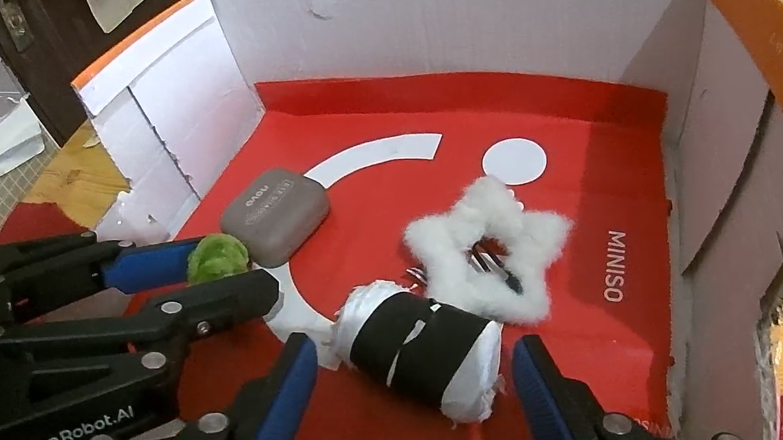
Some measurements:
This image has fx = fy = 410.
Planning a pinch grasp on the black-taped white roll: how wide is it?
3.1 cm
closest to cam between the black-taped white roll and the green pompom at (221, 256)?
The black-taped white roll
